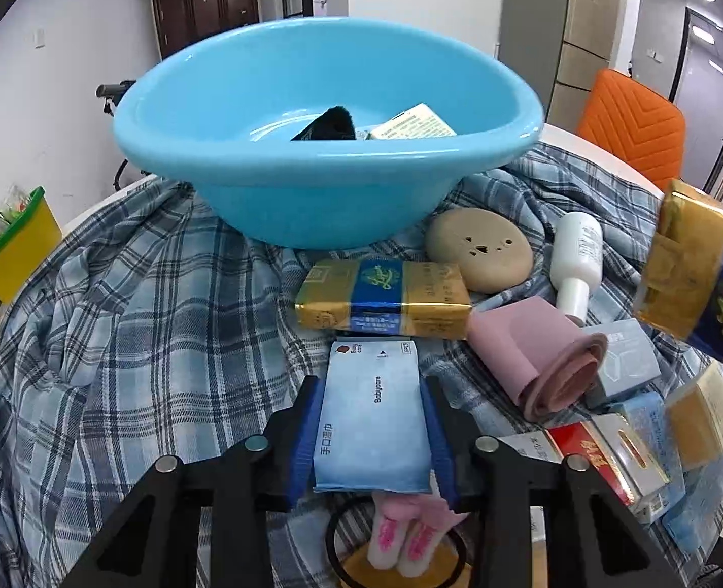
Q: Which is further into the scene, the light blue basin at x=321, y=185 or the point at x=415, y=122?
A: point at x=415, y=122
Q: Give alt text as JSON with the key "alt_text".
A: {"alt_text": "A black gripper over a table with a plaid cloth, small packets and a large basin"}
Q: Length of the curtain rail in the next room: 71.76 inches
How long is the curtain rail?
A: The curtain rail is 71.76 inches long.
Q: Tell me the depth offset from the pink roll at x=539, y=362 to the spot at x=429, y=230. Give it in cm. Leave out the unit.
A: 9.0
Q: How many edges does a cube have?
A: Twelve edges
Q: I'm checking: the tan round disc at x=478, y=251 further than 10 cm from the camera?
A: yes
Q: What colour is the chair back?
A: Orange
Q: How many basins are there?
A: There is one basin.
